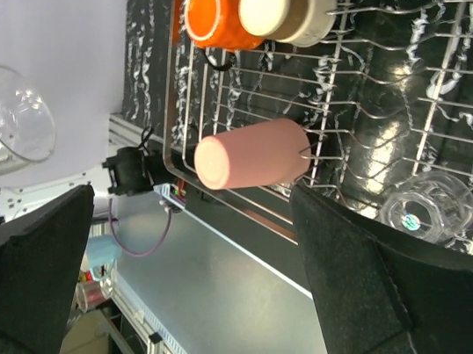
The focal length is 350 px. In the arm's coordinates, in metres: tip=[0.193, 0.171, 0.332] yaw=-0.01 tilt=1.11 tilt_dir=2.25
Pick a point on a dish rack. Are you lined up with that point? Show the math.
Dish rack: pixel (380, 94)
Going straight down, the gripper lands at: (442, 143)
Error right in the image ≈ -0.064 m
Error up in the image ≈ 0.051 m
Image right, in the arm's axes = (cos(yaw), sin(yaw)) = (cos(-0.01), sin(-0.01)) = (1.000, -0.010)
Image up, in the arm's axes = (-sin(yaw), cos(yaw)) = (0.010, 1.000)
Move = error right × image right + error up × image up = -0.064 × (1.000, -0.010) + 0.051 × (0.010, 1.000) = (-0.063, 0.052) m
Target = tip + move = (0.193, 0.171) + (-0.063, 0.052) = (0.130, 0.223) m
Distance to move = √((-0.063)² + 0.052²) = 0.082 m
Lined up (within 0.02 m)? 0.082 ≥ 0.02, so no
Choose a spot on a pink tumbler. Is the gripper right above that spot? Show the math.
Pink tumbler: pixel (258, 154)
Going straight down, the gripper lands at: (442, 143)
Error right in the image ≈ -0.147 m
Error up in the image ≈ -0.015 m
Image right, in the arm's axes = (cos(yaw), sin(yaw)) = (cos(-0.01), sin(-0.01)) = (1.000, -0.010)
Image up, in the arm's axes = (-sin(yaw), cos(yaw)) = (0.010, 1.000)
Move = error right × image right + error up × image up = -0.147 × (1.000, -0.010) + (-0.015) × (0.010, 1.000) = (-0.147, -0.014) m
Target = tip + move = (0.193, 0.171) + (-0.147, -0.014) = (0.046, 0.157) m
Distance to move = √((-0.147)² + (-0.014)²) = 0.148 m
Lined up (within 0.02 m)? 0.148 ≥ 0.02, so no
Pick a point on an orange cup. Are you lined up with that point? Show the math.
Orange cup: pixel (212, 20)
Going straight down, the gripper lands at: (442, 143)
Error right in the image ≈ -0.215 m
Error up in the image ≈ 0.145 m
Image right, in the arm's axes = (cos(yaw), sin(yaw)) = (cos(-0.01), sin(-0.01)) = (1.000, -0.010)
Image up, in the arm's axes = (-sin(yaw), cos(yaw)) = (0.010, 1.000)
Move = error right × image right + error up × image up = -0.215 × (1.000, -0.010) + 0.145 × (0.010, 1.000) = (-0.214, 0.147) m
Target = tip + move = (0.193, 0.171) + (-0.214, 0.147) = (-0.021, 0.318) m
Distance to move = √((-0.214)² + 0.147²) = 0.260 m
Lined up (within 0.02 m)? 0.260 ≥ 0.02, so no
